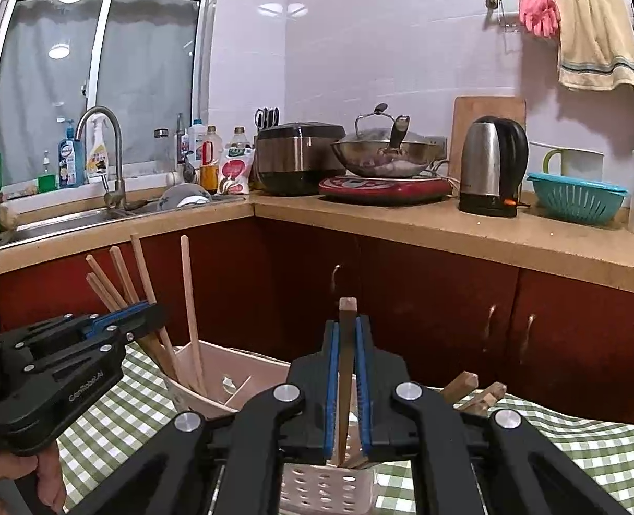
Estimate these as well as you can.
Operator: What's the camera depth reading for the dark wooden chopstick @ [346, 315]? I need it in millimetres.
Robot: 115mm.
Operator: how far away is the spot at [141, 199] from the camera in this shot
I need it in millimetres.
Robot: 1120mm.
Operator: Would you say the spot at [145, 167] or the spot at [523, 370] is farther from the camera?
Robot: The spot at [145, 167].
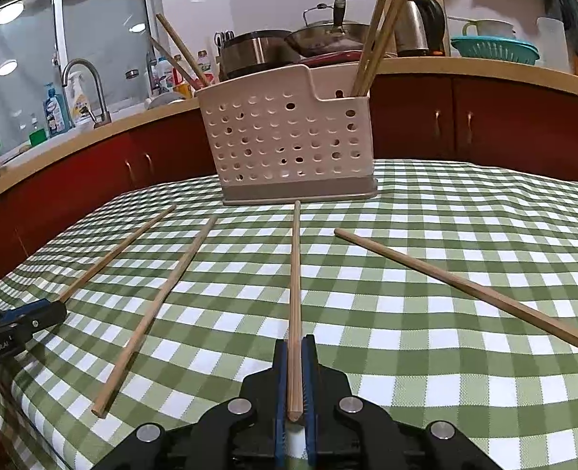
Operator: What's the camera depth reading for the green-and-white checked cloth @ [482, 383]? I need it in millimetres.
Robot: 93mm.
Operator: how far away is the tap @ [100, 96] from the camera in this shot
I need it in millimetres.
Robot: 952mm.
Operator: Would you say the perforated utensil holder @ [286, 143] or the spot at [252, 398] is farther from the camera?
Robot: The perforated utensil holder @ [286, 143].
